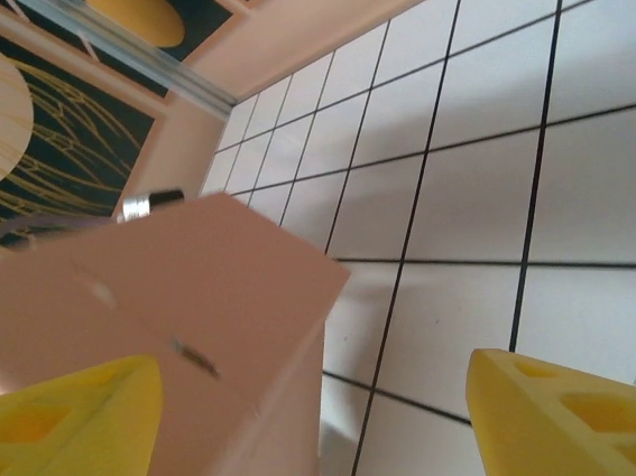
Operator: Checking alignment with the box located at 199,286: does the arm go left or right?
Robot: left
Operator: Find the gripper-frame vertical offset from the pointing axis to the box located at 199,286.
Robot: down by 1.5 inches
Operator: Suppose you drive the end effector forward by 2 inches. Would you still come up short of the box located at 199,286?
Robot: yes
